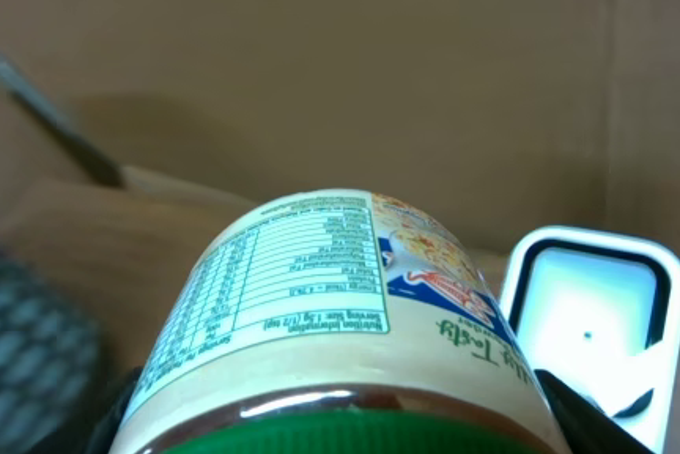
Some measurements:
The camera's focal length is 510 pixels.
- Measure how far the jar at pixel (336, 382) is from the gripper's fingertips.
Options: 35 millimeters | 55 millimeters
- 35 millimeters
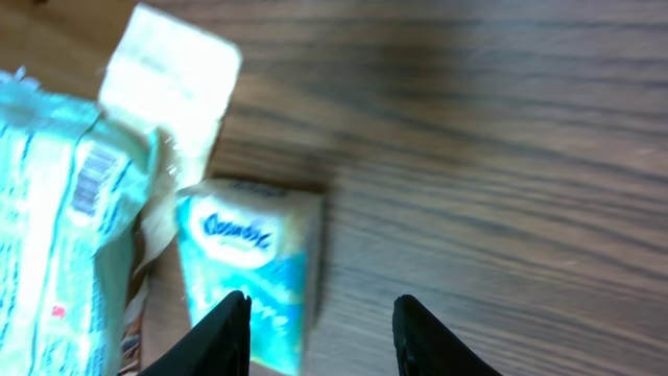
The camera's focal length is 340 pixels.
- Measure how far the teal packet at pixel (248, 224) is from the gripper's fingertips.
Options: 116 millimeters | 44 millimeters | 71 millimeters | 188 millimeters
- 44 millimeters
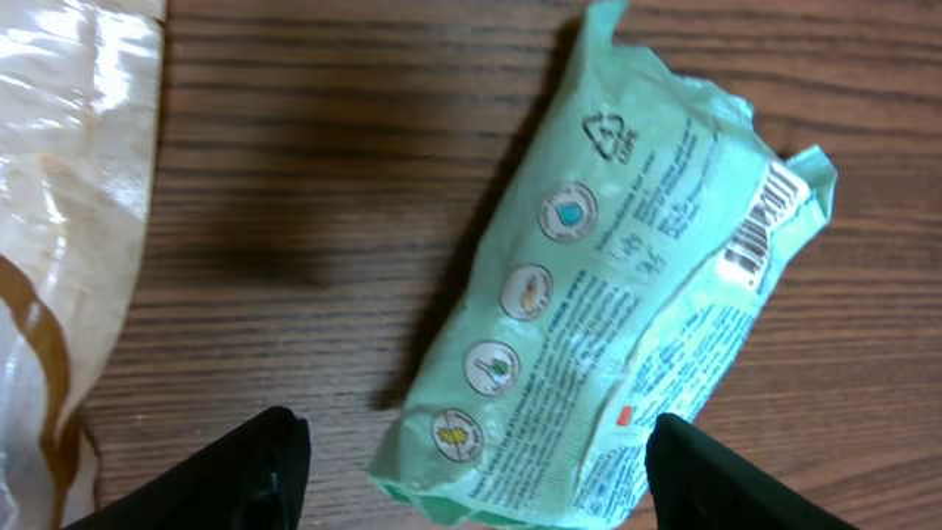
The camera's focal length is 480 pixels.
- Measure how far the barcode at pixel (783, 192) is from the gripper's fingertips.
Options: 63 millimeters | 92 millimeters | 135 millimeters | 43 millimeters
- 92 millimeters
